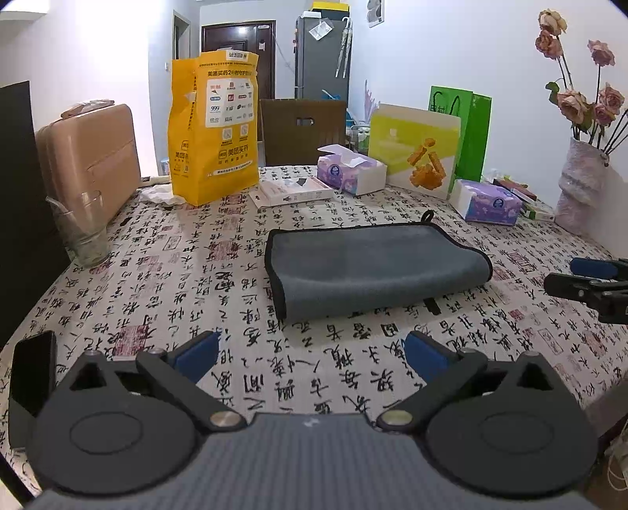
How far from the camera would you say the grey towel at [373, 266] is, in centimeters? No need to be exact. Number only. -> 37
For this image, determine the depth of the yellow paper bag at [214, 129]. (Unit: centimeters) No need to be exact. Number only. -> 49
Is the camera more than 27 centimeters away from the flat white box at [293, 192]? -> yes
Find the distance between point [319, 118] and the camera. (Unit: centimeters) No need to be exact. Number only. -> 123
